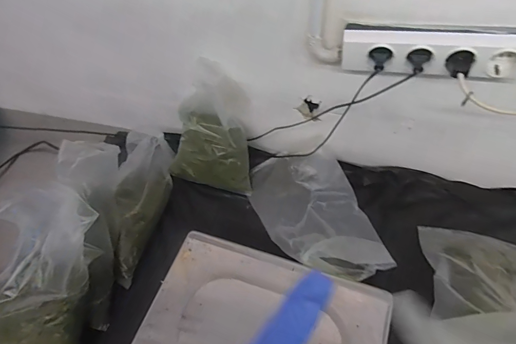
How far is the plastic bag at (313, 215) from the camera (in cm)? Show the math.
Opposite edges: (283, 158), (353, 281)
Actual span ≈ 26.0 cm
Span in the image = sqrt((353 - 283)^2 + (281 - 158)^2) = 142 px
Focal length ≈ 360 px
Distance from the camera = focal length * actual span / span in the image = 360 * 26.0 / 142 = 65.9 cm
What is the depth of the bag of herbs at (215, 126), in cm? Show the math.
Opposite edges: (215, 63), (200, 184)
Actual span ≈ 23.0 cm
Span in the image = sqrt((215 - 200)^2 + (184 - 63)^2) = 122 px
Distance from the camera = focal length * actual span / span in the image = 360 * 23.0 / 122 = 67.9 cm
